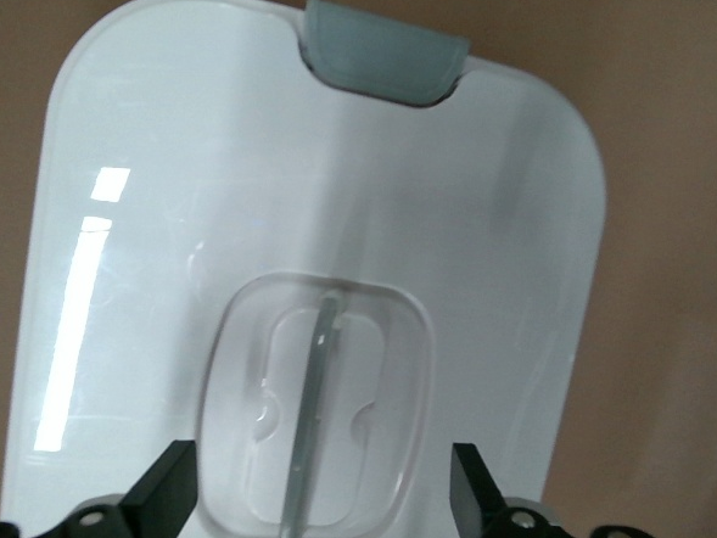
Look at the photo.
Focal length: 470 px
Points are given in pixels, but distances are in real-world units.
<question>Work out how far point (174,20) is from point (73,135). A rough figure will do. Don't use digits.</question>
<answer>fifty-nine millimetres</answer>
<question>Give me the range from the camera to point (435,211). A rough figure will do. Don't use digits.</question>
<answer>two hundred fourteen millimetres</answer>
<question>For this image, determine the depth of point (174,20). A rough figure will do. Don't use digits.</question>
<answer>one hundred eighty-two millimetres</answer>
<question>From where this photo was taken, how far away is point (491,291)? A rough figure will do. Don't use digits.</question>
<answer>two hundred twenty-three millimetres</answer>
